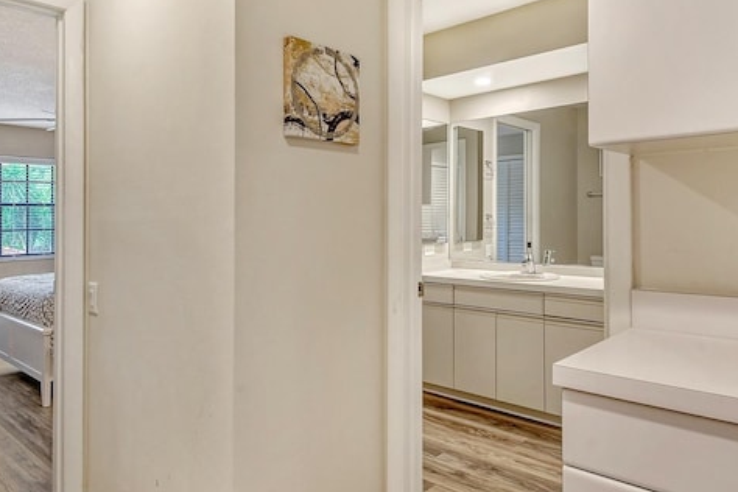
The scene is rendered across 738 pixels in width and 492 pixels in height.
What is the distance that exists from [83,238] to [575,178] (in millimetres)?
2922

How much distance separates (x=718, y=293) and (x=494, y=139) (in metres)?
2.73

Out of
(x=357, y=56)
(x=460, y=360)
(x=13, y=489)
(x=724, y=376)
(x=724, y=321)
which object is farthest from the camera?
(x=460, y=360)

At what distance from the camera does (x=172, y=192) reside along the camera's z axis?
68.7 inches

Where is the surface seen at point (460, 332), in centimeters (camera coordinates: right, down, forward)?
(61, 57, 353)

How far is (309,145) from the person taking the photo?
1722 millimetres

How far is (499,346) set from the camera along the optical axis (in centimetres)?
334

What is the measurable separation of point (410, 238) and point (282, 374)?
70cm

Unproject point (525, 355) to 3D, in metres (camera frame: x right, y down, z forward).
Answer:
(0.95, 0.66, 3.22)

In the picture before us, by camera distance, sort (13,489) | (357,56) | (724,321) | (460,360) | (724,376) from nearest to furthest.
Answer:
(724,376) → (724,321) → (357,56) → (13,489) → (460,360)

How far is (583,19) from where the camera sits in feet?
9.55

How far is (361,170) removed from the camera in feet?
6.28

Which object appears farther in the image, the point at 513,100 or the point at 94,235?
the point at 513,100

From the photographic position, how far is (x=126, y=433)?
198cm

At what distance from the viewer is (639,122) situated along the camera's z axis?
1218 mm

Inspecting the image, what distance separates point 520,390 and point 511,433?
0.27 m

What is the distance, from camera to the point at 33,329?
394 centimetres

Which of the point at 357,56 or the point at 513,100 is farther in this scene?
the point at 513,100

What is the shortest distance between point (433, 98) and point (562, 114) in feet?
3.34

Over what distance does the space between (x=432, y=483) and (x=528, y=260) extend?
1789mm

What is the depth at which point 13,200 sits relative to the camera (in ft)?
22.1

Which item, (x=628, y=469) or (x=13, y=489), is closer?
(x=628, y=469)

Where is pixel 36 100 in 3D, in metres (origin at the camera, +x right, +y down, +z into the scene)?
(-3.40, -1.49, 5.25)
